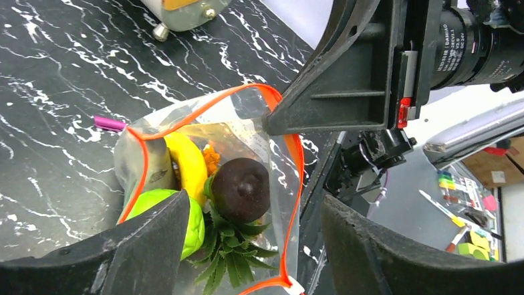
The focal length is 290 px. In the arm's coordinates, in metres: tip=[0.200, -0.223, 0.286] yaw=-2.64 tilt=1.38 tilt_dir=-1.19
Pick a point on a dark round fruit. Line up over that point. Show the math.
Dark round fruit: pixel (240, 190)
Where the gripper would land: (146, 264)
Offset right in the image ≈ 0.013 m
Offset up in the image ≈ 0.022 m
Image right, in the arm's axes = (cos(yaw), sin(yaw)) = (cos(-2.64), sin(-2.64)) = (-0.877, -0.481)
Image up, in the arm's axes = (-sin(yaw), cos(yaw)) = (0.481, -0.877)
Move = offset right × image right + offset up × image up = 0.013 × (-0.877, -0.481) + 0.022 × (0.481, -0.877) = (-0.001, -0.026) m
Goal = tip + move = (0.200, -0.223) + (-0.001, -0.026) = (0.199, -0.249) m
Distance to move = √((-0.001)² + (-0.026)²) = 0.026 m
Lined up before moving (within 0.02 m)? 0.026 ≥ 0.02, so no
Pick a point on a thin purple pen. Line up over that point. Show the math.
Thin purple pen: pixel (109, 122)
Where the gripper would land: (146, 264)
Offset right in the image ≈ -0.083 m
Offset up in the image ≈ 0.180 m
Image right, in the arm's axes = (cos(yaw), sin(yaw)) = (cos(-2.64), sin(-2.64)) = (-0.877, -0.481)
Image up, in the arm's axes = (-sin(yaw), cos(yaw)) = (0.481, -0.877)
Move = offset right × image right + offset up × image up = -0.083 × (-0.877, -0.481) + 0.180 × (0.481, -0.877) = (0.159, -0.118) m
Goal = tip + move = (0.200, -0.223) + (0.159, -0.118) = (0.359, -0.341) m
Distance to move = √(0.159² + (-0.118)²) = 0.198 m
Lined up before moving (within 0.02 m)? 0.198 ≥ 0.02, so no
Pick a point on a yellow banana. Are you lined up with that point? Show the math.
Yellow banana: pixel (187, 163)
Where the gripper would land: (146, 264)
Offset right in the image ≈ -0.018 m, ignoring height (the point only appears right of the landing spot because of the viewpoint)
Offset up in the image ≈ 0.046 m
Image right, in the arm's axes = (cos(yaw), sin(yaw)) = (cos(-2.64), sin(-2.64)) = (-0.877, -0.481)
Image up, in the arm's axes = (-sin(yaw), cos(yaw)) = (0.481, -0.877)
Move = offset right × image right + offset up × image up = -0.018 × (-0.877, -0.481) + 0.046 × (0.481, -0.877) = (0.038, -0.032) m
Goal = tip + move = (0.200, -0.223) + (0.038, -0.032) = (0.238, -0.255) m
Distance to move = √(0.038² + (-0.032)²) = 0.050 m
Lined up (within 0.02 m)? 0.050 ≥ 0.02, so no
